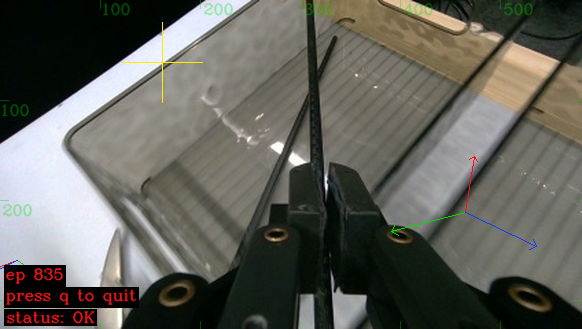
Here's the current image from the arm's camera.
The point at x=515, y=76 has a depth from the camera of 222 millimetres.
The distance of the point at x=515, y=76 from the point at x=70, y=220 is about 362 millimetres.
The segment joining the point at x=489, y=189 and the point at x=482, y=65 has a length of 102 millimetres.
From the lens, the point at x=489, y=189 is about 202 millimetres away.
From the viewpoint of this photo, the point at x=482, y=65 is 232 millimetres away.
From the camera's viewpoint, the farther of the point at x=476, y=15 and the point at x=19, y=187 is the point at x=19, y=187.
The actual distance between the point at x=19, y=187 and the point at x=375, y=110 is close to 310 millimetres.
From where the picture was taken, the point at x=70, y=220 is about 235 millimetres away.
